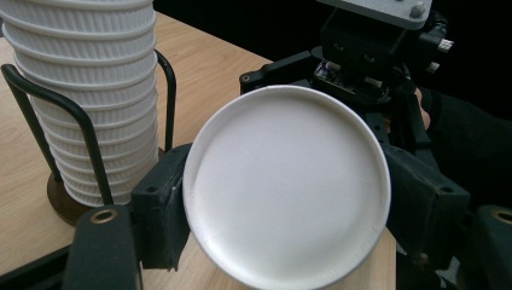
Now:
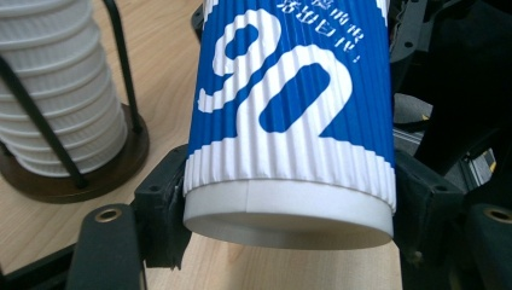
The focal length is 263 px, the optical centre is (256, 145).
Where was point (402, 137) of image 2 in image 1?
hidden
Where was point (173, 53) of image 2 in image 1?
[206, 104]
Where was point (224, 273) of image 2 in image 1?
out of view
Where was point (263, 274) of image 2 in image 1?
out of view
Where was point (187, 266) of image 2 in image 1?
out of view
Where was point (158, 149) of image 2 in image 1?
hidden
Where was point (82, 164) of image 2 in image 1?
[117, 200]
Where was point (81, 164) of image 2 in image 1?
[116, 199]
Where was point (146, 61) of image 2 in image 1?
[183, 108]
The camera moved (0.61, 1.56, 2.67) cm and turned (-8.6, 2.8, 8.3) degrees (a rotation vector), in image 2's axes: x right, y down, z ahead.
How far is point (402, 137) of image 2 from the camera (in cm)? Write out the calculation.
Match in image 1: hidden, so can't triangulate
Estimated depth ≈ 122.8 cm
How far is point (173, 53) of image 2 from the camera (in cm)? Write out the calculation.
Match in image 1: (206, 104)
Lens distortion: small
Corrected for the turn = (206, 104) rotated by (8.6, -2.8, -8.3) degrees = (182, 71)
Parallax in y = 71 - 53 = 18 px
Pixels from centre = 71 - 145 = -74 px
Depth = (focal length · move down - pixels from centre · move ahead) / parallax = (263 · 1.56 - (-74) · 2.67) / 18 = (410.28 - (-197.58)) / 18 = 607.86 / 18 = 33.8 cm
